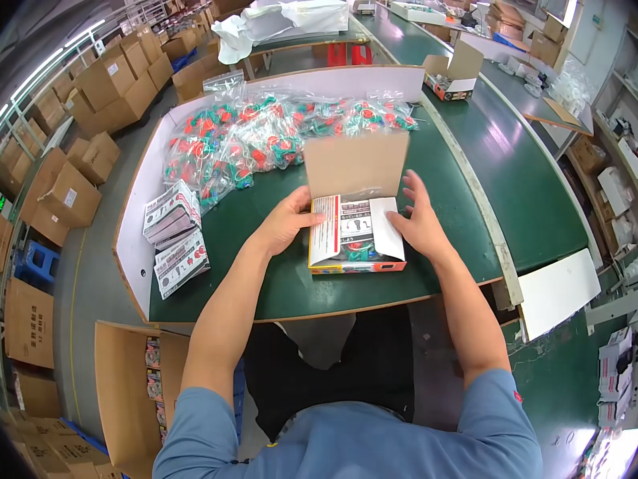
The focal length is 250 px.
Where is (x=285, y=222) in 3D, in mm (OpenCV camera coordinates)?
(-57, -29, 415)

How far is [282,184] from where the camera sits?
0.583 meters

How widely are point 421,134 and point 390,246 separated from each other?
1.312 ft

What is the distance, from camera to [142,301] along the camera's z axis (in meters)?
0.437

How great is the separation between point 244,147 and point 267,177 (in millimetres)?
102

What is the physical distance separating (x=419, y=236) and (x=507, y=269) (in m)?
0.249

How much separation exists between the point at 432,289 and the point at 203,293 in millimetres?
481

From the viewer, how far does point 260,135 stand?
0.567 m

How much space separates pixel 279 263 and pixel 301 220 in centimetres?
11.7

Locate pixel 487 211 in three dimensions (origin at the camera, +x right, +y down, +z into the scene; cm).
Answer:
(38.7, -6.5, 46.8)

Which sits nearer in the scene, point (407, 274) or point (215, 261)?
point (407, 274)

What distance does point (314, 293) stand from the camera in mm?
442

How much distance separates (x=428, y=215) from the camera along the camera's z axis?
381 millimetres

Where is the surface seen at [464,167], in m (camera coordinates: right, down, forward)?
(0.369, -0.183, 0.526)

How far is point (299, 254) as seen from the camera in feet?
1.608

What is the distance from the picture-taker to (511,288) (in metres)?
0.391

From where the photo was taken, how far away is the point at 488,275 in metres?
0.411

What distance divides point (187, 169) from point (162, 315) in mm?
361

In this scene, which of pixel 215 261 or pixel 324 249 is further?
pixel 215 261

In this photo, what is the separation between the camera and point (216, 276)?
1.658 feet
